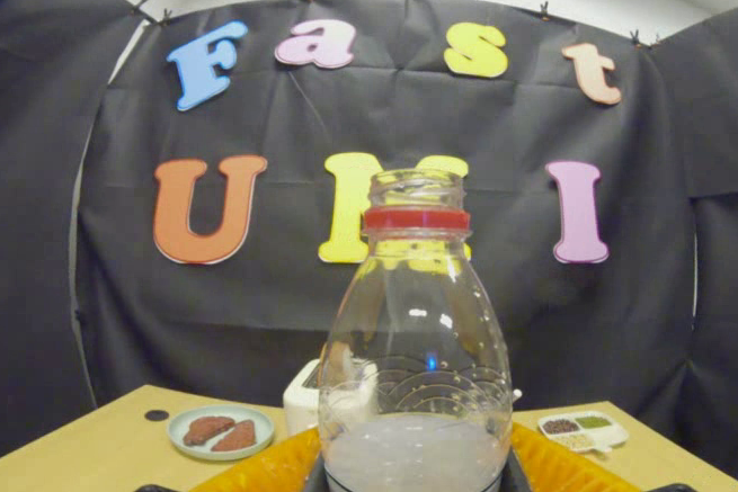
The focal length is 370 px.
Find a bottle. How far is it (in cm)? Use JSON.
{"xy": [417, 400], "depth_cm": 8.8}
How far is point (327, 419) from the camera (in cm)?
9.8
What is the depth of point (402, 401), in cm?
8.9
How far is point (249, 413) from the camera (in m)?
0.63
